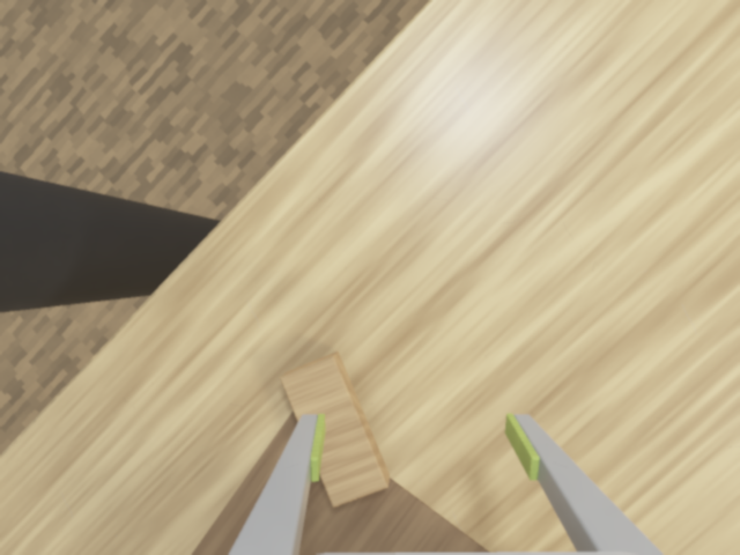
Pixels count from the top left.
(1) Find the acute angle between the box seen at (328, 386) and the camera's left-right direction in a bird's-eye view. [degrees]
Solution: 67
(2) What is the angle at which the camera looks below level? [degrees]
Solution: 84
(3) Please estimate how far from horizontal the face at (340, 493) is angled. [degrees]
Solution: 0
